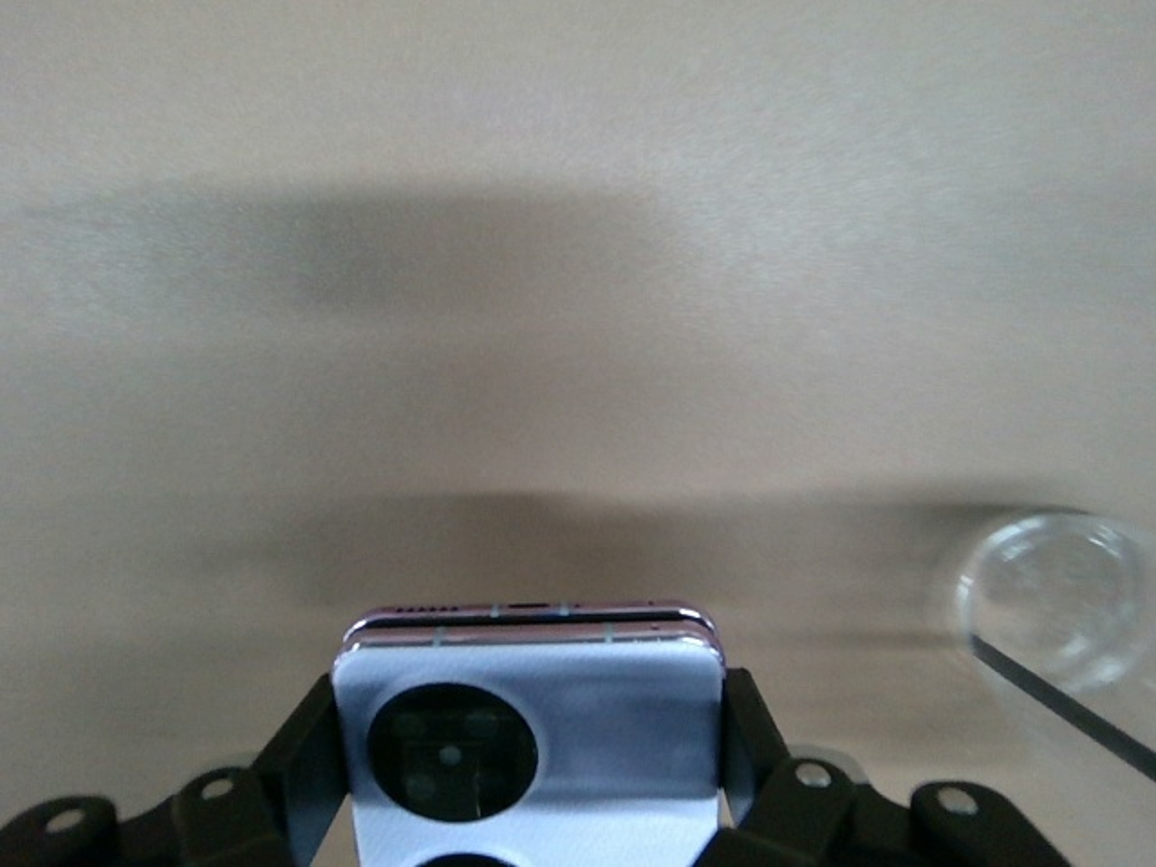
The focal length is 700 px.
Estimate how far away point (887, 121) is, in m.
0.18
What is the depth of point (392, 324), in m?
0.20
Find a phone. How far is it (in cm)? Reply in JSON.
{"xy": [531, 732], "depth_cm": 12.9}
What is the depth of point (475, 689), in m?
0.13
